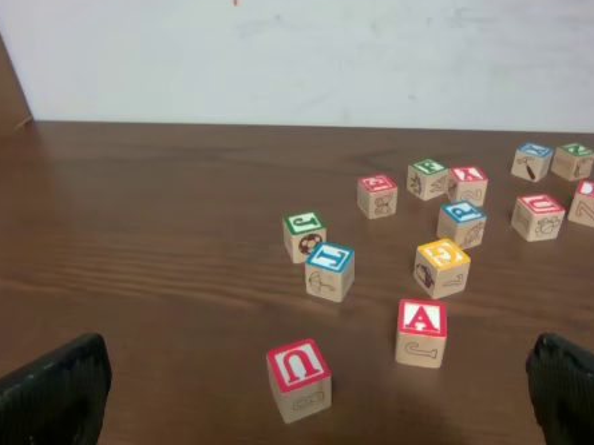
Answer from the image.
| estimated width of the cube at pixel [422, 332] | 0.030 metres |
| the cube at pixel [422, 332] z-depth | 0.270 metres |
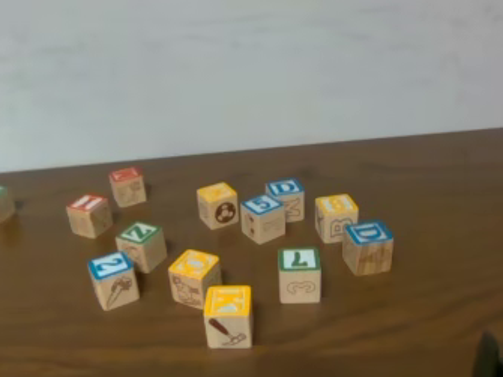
| estimated width of the yellow cube at pixel [227, 317] | 0.031 metres |
| the yellow cube at pixel [227, 317] z-depth | 0.317 metres |
